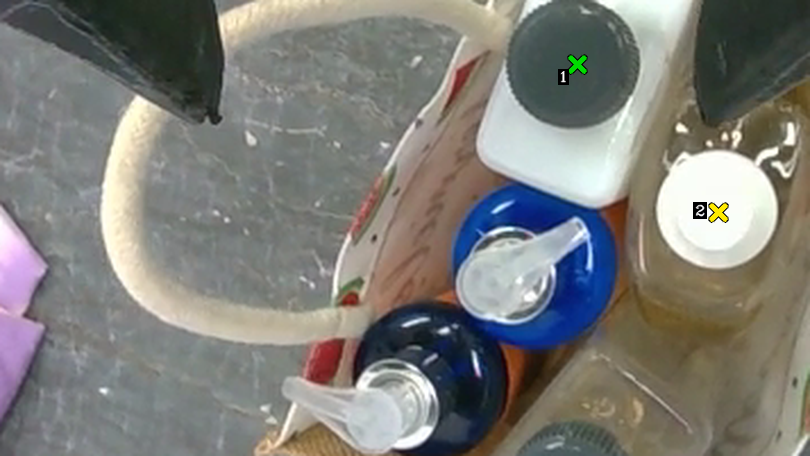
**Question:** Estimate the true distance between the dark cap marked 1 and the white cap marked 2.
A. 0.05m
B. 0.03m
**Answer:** A.

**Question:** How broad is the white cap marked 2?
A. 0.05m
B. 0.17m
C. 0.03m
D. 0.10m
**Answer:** C.

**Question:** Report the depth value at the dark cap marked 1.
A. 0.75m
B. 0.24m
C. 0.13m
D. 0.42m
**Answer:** B.

